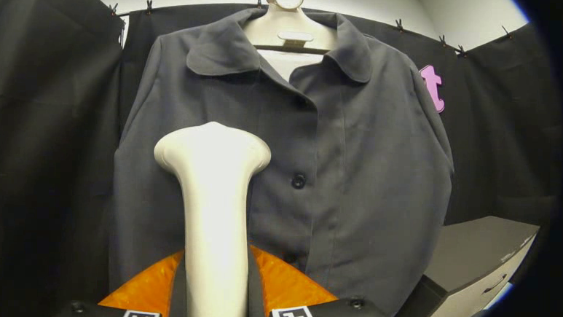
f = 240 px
Query: Range to the cream-coloured garment steamer at <215, 259> (centimeters)?
Result: I'd say 10.6 centimetres.
Query: Give the depth of the dark grey jacket at <328, 157> relative to the camera. Give it in centimeters.
Result: Roughly 27.8 centimetres.
Query: How far away does the surface at <67, 85> sit from the point where this was shot (centimeters)?
Result: The depth is 54.0 centimetres.
Query: I'm trying to figure out how much farther back the surface at <113, 45> is than the surface at <266, 76>. Any idea (centimeters)?
Result: The gap is 58.4 centimetres.
